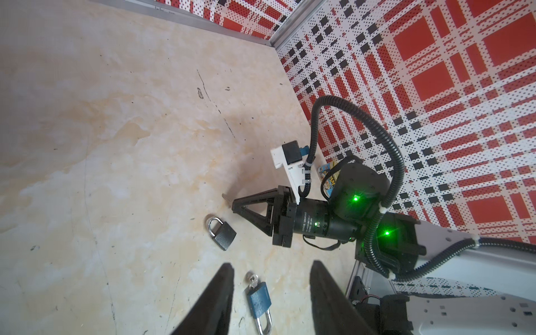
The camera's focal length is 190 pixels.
> Tell me the distance from the viewpoint to the larger black padlock seen at x=224, y=236. Report lengths in cm. Format: JSON
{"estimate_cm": 29.7}
> right of the claw: the larger black padlock seen at x=224, y=236? Format: JSON
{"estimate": false}
